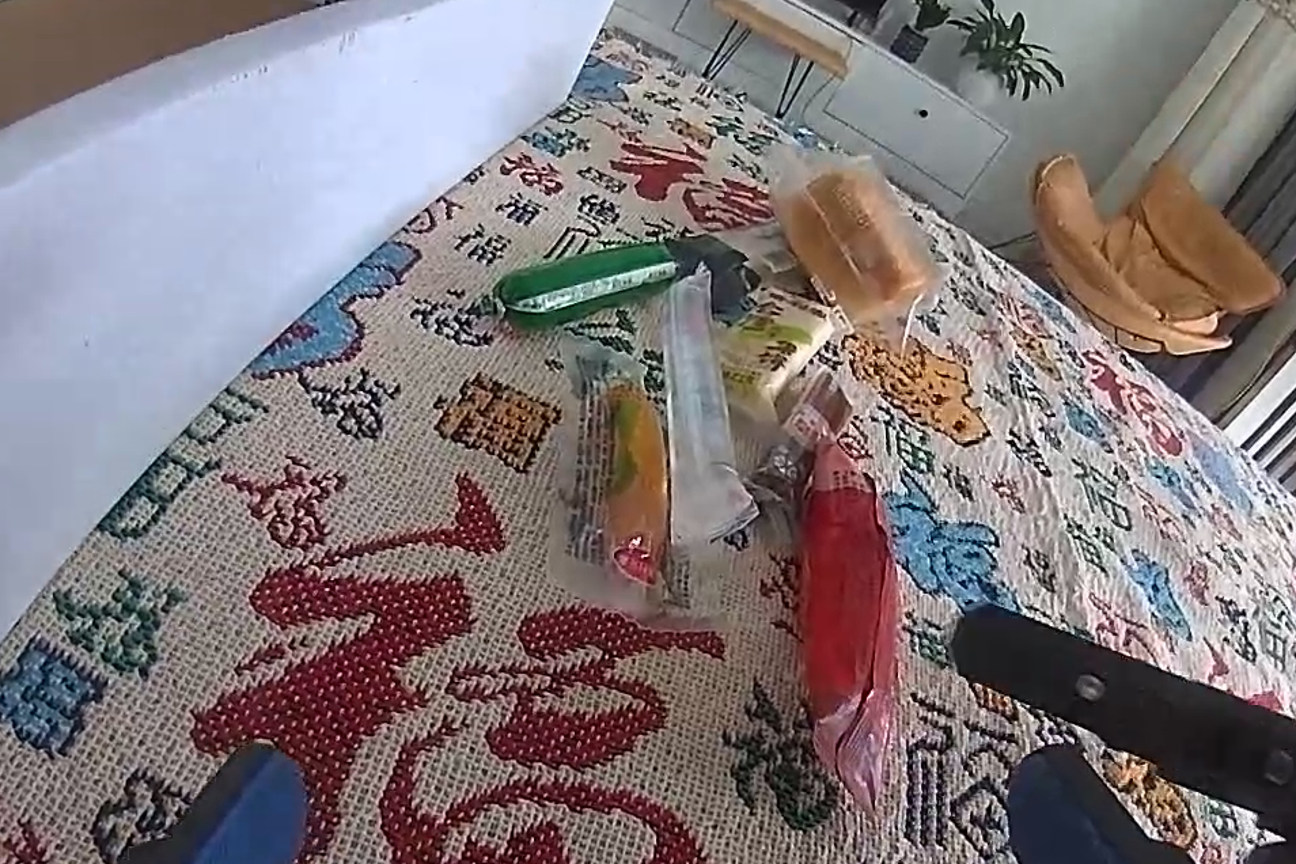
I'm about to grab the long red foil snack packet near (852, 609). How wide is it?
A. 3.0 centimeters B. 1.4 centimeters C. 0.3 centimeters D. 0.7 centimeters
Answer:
A
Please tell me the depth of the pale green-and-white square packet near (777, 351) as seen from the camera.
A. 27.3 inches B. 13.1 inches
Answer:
B
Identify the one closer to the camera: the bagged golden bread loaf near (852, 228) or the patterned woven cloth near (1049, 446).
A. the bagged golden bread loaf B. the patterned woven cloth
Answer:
A
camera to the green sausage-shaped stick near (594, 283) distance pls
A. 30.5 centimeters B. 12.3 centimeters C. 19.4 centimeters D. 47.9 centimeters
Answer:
A
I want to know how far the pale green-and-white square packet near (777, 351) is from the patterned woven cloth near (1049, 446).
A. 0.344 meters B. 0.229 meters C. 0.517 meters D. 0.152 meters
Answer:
B
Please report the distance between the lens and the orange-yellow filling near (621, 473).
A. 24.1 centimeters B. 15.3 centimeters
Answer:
A
